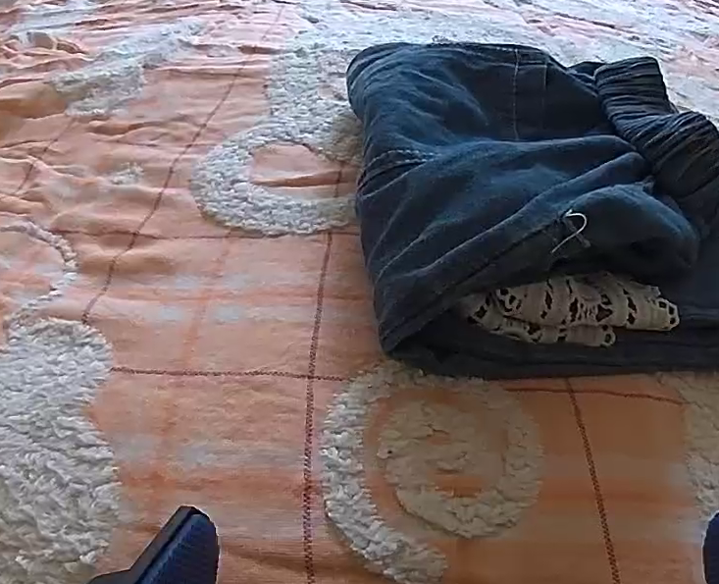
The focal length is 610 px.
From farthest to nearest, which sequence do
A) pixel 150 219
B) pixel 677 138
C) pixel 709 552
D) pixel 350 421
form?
pixel 150 219, pixel 677 138, pixel 350 421, pixel 709 552

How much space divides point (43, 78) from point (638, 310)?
391mm

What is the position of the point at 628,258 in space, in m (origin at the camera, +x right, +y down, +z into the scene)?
(0.091, -0.013, 0.192)

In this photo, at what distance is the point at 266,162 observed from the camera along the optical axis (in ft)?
0.924

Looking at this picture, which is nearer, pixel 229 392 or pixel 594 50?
pixel 229 392

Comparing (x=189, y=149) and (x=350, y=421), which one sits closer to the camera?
(x=350, y=421)

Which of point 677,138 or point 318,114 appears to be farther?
point 318,114

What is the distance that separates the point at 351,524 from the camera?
0.472 feet

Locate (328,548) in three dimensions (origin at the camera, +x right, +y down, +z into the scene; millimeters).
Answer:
(-9, 63, 140)

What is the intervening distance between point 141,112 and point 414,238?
0.210m

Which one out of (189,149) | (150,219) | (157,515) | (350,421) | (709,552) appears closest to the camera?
(709,552)

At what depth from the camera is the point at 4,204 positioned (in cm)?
24.7

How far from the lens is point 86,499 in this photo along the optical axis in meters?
0.144

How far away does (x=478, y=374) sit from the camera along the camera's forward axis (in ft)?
0.600

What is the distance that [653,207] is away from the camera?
0.570ft

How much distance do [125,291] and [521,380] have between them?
5.57 inches

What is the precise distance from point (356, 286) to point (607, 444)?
0.101 m

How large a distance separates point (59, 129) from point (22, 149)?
2.5 cm

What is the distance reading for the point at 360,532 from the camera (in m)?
0.143

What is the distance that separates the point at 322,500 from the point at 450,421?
0.045 meters

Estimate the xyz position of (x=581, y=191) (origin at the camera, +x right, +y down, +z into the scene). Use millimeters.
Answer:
(65, -31, 171)

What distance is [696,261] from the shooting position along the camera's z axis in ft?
0.705

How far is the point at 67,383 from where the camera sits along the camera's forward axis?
172 millimetres
